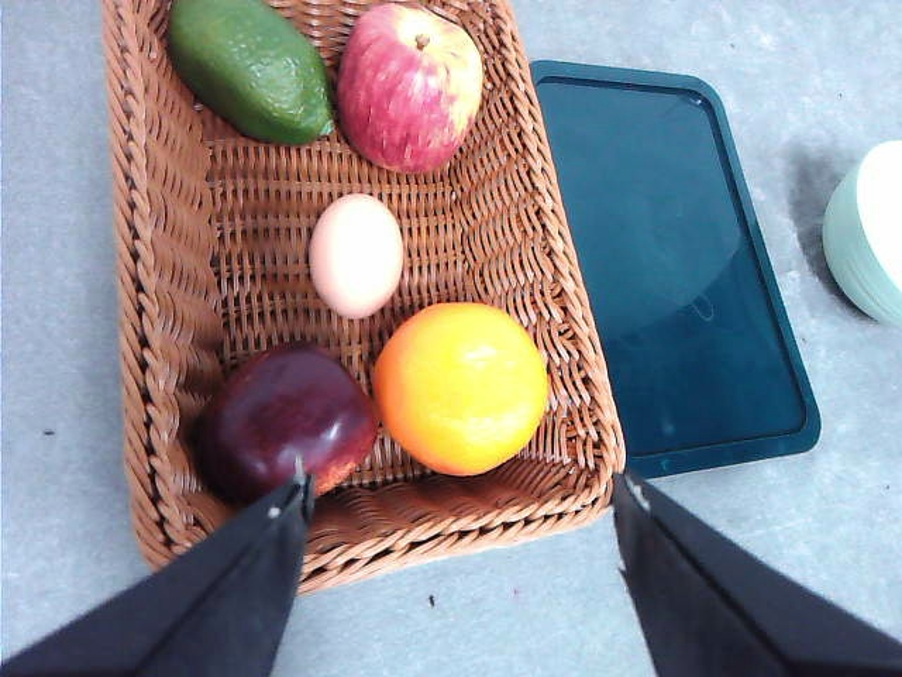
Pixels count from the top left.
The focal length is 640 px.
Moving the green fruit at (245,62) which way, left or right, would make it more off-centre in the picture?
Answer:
left
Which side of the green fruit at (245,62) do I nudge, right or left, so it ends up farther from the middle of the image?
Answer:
right
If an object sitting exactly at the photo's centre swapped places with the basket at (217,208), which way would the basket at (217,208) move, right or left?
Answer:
right
